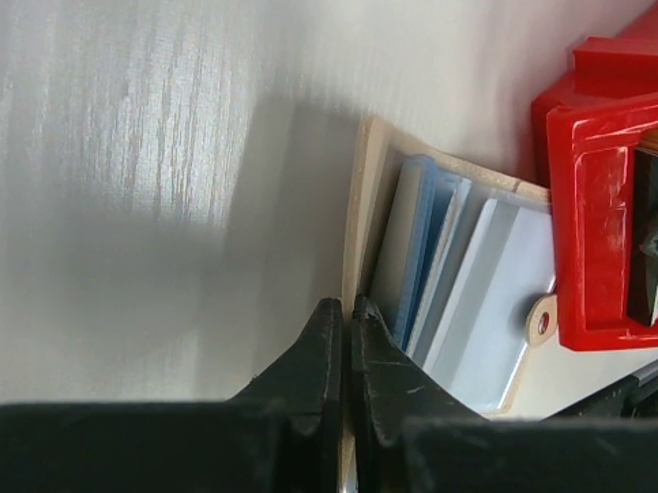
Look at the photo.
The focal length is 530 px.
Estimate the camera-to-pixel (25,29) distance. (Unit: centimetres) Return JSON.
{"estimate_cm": 9.9}
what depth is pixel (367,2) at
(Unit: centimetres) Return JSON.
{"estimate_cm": 14.6}
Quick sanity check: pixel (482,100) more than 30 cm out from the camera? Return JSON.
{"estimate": false}
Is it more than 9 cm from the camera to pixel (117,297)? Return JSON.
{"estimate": true}
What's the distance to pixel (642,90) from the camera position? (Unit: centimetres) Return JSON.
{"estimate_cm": 19.0}
